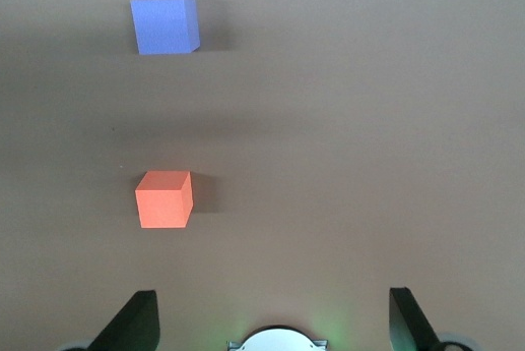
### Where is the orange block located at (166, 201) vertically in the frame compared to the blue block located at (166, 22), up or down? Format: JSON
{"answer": "down"}

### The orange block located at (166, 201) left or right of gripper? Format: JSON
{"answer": "left"}

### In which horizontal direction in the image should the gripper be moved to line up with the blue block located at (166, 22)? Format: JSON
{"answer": "left"}

